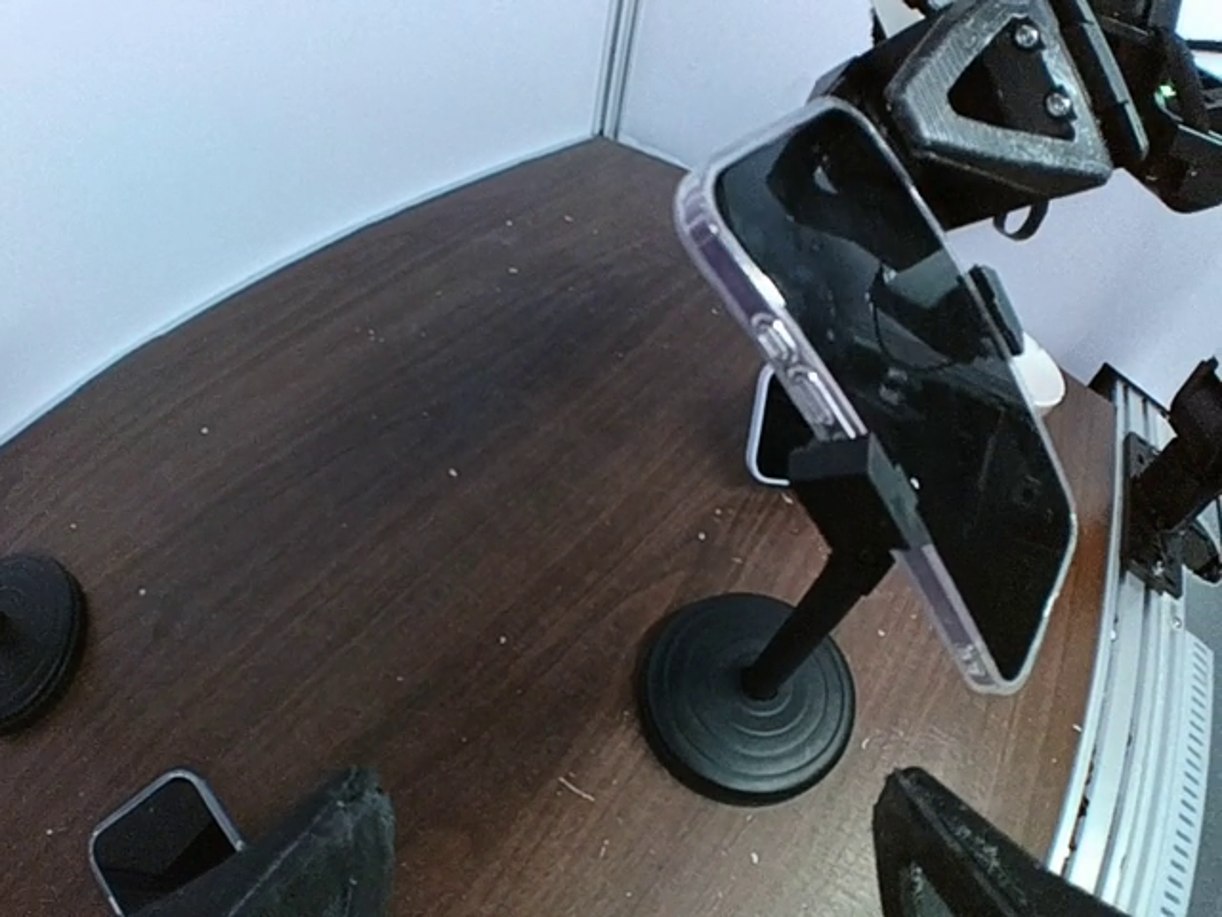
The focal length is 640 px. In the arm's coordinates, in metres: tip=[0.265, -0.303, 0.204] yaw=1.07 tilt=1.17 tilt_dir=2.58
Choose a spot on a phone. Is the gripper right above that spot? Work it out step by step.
Phone: at (172, 831)
Spot straight below the gripper: (575, 900)
Error right in the image: about -0.183 m
Error up in the image: about -0.002 m
Image right, in the arm's axes = (cos(yaw), sin(yaw)) = (cos(1.07), sin(1.07)) = (0.480, 0.877)
Image up, in the arm's axes = (-sin(yaw), cos(yaw)) = (-0.877, 0.480)
Move = error right * image right + error up * image up = -0.183 * (0.480, 0.877) + (-0.002) * (-0.877, 0.480) = (-0.086, -0.161) m
Target = tip + move = (0.265, -0.303) + (-0.086, -0.161) = (0.179, -0.464) m
Distance to move = sqrt((-0.086)^2 + (-0.161)^2) = 0.183 m
Lined up (within 0.02 m)? 0.183 >= 0.02, so no
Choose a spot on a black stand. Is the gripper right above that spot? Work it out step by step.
Black stand: at (745, 686)
Spot straight below the gripper: (575, 900)
Error right in the image: about 0.076 m
Error up in the image: about 0.099 m
Image right, in the arm's axes = (cos(yaw), sin(yaw)) = (cos(1.07), sin(1.07)) = (0.480, 0.877)
Image up, in the arm's axes = (-sin(yaw), cos(yaw)) = (-0.877, 0.480)
Move = error right * image right + error up * image up = 0.076 * (0.480, 0.877) + 0.099 * (-0.877, 0.480) = (-0.050, 0.114) m
Target = tip + move = (0.265, -0.303) + (-0.050, 0.114) = (0.215, -0.189) m
Distance to move = sqrt((-0.050)^2 + 0.114^2) = 0.124 m
Lined up (within 0.02 m)? 0.124 >= 0.02, so no
